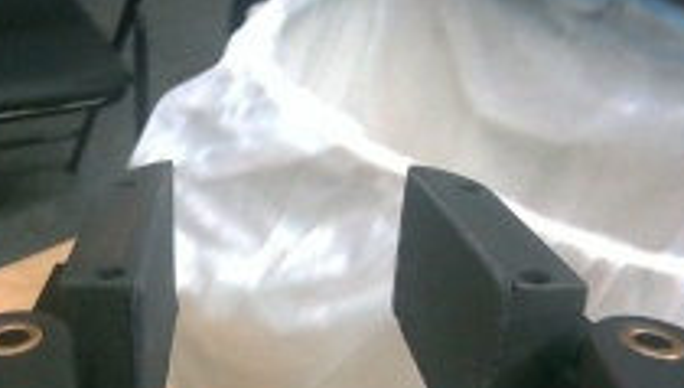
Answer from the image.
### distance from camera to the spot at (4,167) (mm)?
1409 mm

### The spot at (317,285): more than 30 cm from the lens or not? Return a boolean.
false

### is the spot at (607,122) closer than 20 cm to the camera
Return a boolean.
false

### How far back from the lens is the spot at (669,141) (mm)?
315 mm

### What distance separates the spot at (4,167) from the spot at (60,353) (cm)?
151.3 cm

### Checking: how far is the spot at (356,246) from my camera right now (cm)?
20.4 cm

